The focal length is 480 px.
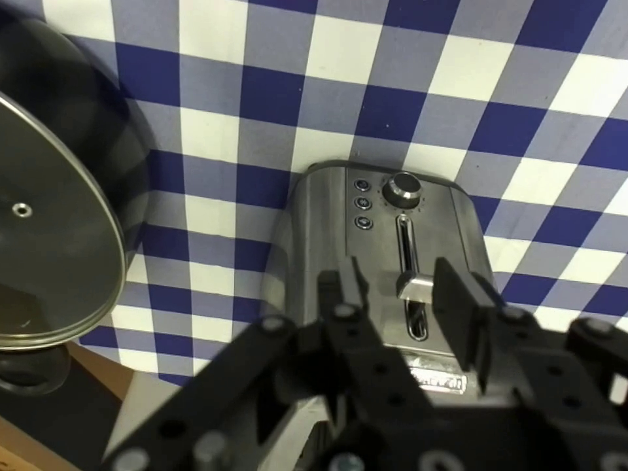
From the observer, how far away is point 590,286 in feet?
1.521

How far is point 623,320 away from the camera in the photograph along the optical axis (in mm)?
494

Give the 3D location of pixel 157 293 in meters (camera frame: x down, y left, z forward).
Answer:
(0.060, 0.162, 0.497)

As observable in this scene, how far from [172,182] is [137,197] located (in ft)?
0.203

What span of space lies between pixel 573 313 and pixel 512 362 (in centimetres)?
44.4

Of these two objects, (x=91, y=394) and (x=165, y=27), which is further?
(x=91, y=394)

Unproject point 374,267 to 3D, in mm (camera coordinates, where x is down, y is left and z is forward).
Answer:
(20, -38, 298)

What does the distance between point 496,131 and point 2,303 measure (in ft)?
1.253

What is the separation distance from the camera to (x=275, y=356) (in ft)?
0.349

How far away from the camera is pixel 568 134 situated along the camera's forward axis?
0.359 m

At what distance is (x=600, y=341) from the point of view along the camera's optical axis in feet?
0.386

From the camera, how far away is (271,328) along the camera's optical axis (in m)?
0.116

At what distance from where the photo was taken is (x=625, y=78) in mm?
331

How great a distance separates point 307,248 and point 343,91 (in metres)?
0.118

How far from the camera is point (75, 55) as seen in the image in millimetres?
315

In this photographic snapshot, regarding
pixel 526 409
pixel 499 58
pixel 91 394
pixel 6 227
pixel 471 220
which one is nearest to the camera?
pixel 526 409

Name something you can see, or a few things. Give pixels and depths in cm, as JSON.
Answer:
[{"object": "round knob", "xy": [403, 188], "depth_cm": 33.4}]
